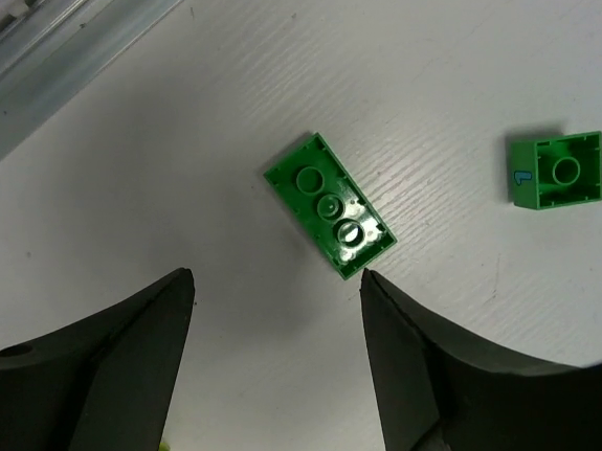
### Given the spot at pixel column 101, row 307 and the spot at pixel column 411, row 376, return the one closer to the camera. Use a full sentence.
Checking the spot at pixel column 101, row 307 against the spot at pixel column 411, row 376, the one with less depth is the spot at pixel column 411, row 376.

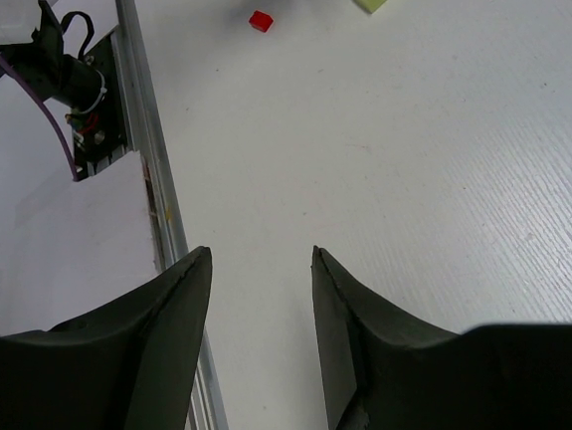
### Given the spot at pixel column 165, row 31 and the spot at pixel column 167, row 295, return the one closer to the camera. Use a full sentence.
Checking the spot at pixel column 165, row 31 against the spot at pixel column 167, row 295, the one with less depth is the spot at pixel column 167, row 295.

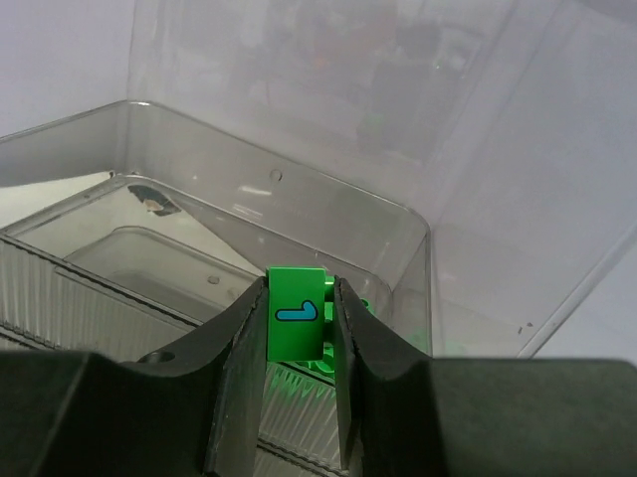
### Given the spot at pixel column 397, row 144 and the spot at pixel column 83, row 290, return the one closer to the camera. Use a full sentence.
Checking the spot at pixel column 397, row 144 against the spot at pixel column 83, row 290, the one with less depth is the spot at pixel column 83, row 290.

